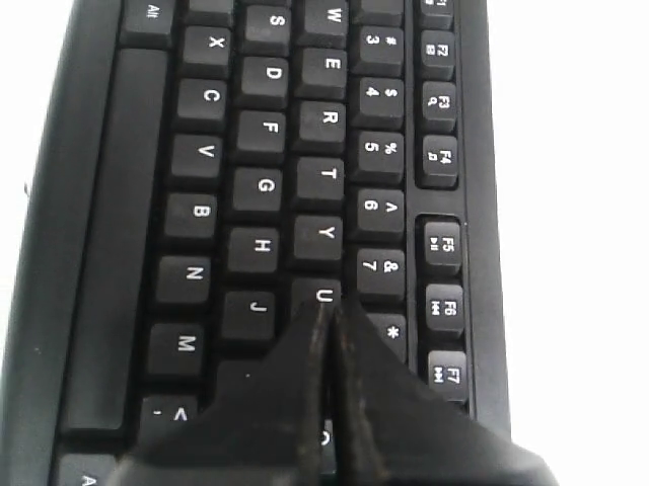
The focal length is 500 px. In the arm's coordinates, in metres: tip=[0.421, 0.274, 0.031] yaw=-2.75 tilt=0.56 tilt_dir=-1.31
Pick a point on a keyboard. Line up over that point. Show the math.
Keyboard: at (254, 157)
Where the gripper would land: (321, 356)
Offset right in the picture ~ -0.022 m
Offset up in the picture ~ 0.060 m
Picture right, in the arm's axes = (cos(yaw), sin(yaw)) = (cos(-2.75), sin(-2.75)) = (-0.924, -0.382)
Picture up, in the arm's axes = (-sin(yaw), cos(yaw)) = (0.382, -0.924)
Move = offset right * picture right + offset up * picture up = -0.022 * (-0.924, -0.382) + 0.060 * (0.382, -0.924) = (0.043, -0.047) m
Goal = tip + move = (0.421, 0.274) + (0.043, -0.047) = (0.464, 0.227) m
Length of the move = sqrt(0.043**2 + (-0.047)**2) = 0.064 m
Lined up before the move (within 0.02 m)? 0.064 >= 0.02, so no
